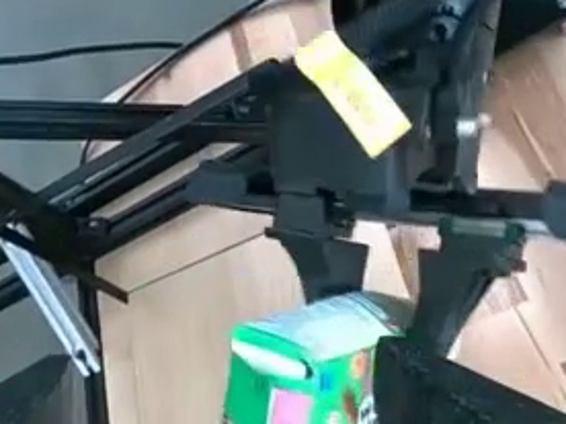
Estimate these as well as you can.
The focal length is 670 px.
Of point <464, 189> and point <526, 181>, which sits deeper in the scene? I think point <526, 181>.
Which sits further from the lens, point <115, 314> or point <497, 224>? It's point <115, 314>.
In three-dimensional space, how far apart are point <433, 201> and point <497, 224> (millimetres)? Estimated: 24 millimeters.
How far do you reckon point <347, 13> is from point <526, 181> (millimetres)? That's roughly 236 millimeters.
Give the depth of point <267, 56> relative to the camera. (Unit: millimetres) Roughly 602 millimeters.
